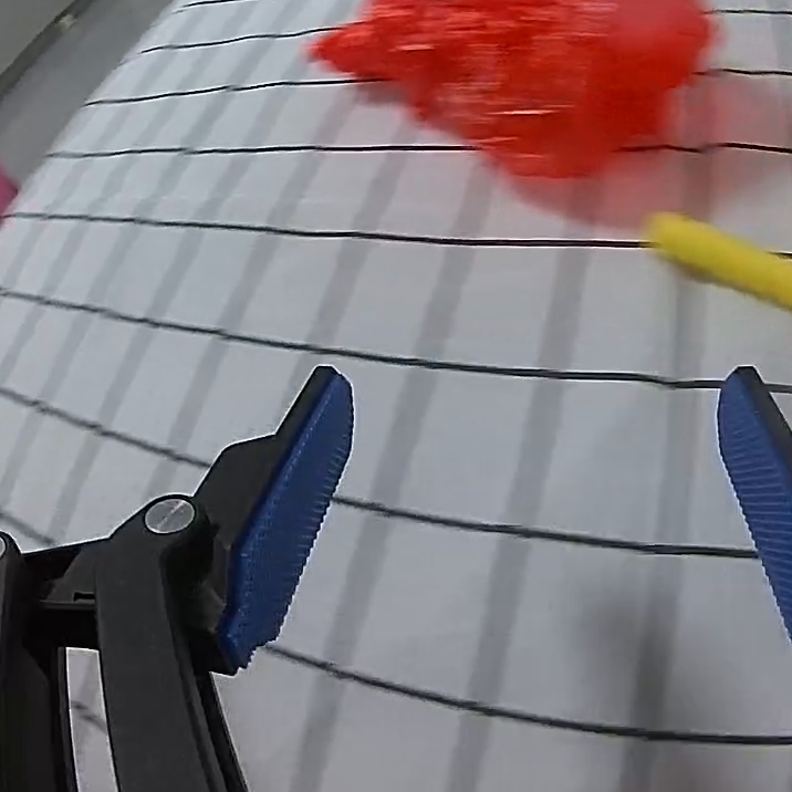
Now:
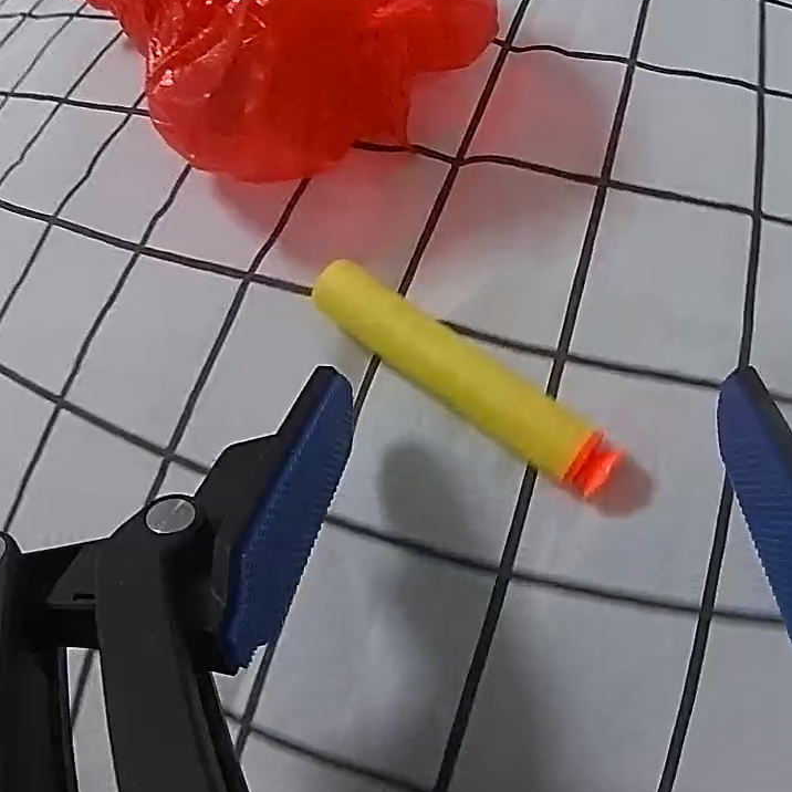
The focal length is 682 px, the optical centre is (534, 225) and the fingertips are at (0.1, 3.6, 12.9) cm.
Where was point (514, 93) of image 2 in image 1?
[718, 102]
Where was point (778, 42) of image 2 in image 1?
out of view
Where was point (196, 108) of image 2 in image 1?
[538, 120]
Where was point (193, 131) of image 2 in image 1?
[530, 138]
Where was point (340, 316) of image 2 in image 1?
[681, 252]
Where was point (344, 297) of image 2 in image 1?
[683, 237]
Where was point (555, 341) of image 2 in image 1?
out of view
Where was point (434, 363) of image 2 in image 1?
[760, 273]
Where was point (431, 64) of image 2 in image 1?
[675, 83]
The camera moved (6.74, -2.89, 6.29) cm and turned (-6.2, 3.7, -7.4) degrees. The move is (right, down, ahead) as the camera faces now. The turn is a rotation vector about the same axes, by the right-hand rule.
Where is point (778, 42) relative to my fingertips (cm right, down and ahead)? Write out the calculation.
In image 1: out of view, so can't triangulate
Estimated depth ≈ 20.0 cm
Right of the camera ≈ 7.7 cm
Down from the camera ≈ -5.8 cm
Offset = (right, down, depth) - fingertips = (7.7, -5.8, 20.0) - (0.1, 3.6, 12.9) = (7.6, -9.4, 7.1) cm
Would closing now pinch that exact spot? no
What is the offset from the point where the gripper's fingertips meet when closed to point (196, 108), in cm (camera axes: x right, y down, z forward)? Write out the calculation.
In image 1: (538, 120)
Lens distortion: too large to triangulate
Estimated depth ≈ 13.5 cm
Right of the camera ≈ -7.4 cm
Down from the camera ≈ -2.6 cm
Offset = (right, down, depth) - fingertips = (-7.4, -2.6, 13.5) - (0.1, 3.6, 12.9) = (-7.5, -6.2, 0.6) cm
Would closing now pinch that exact spot? no
